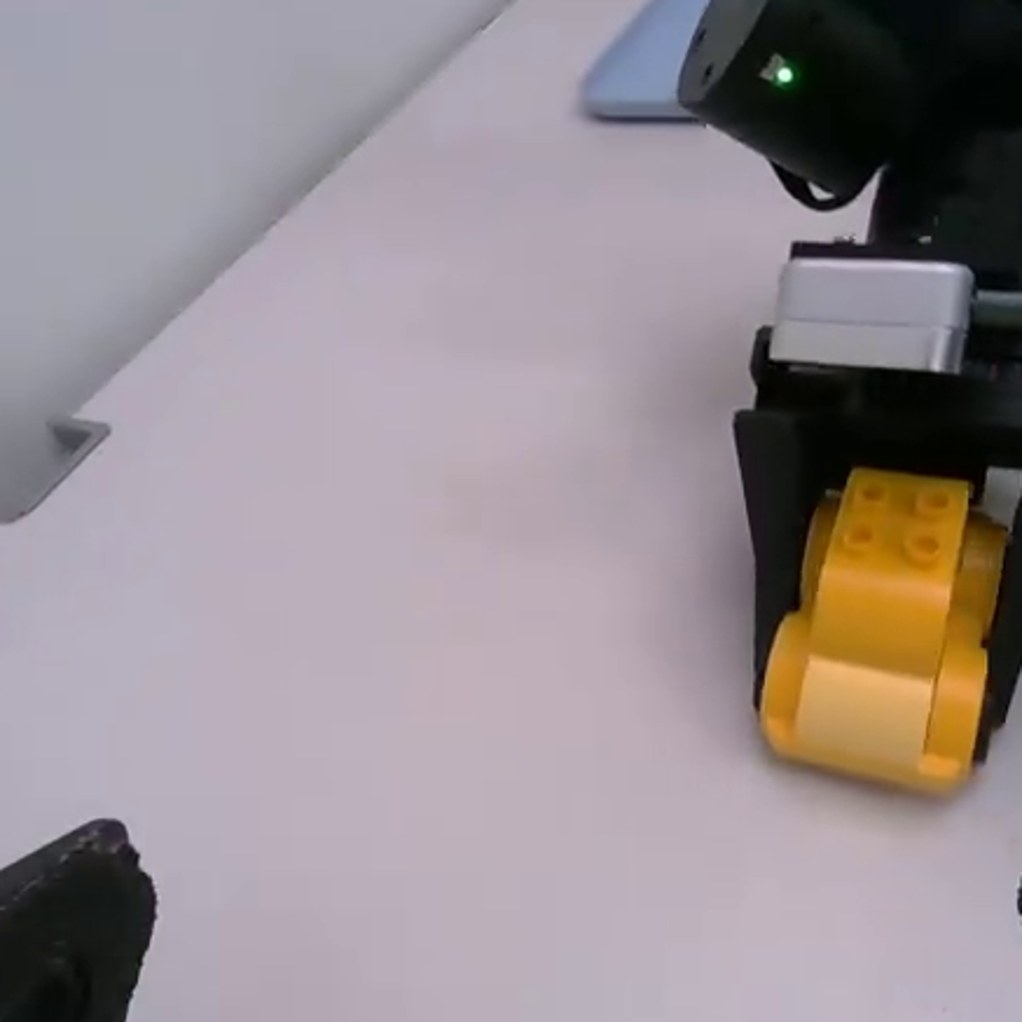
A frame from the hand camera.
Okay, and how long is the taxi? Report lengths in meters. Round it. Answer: 0.08 m.
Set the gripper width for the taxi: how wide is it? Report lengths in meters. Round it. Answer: 0.05 m.
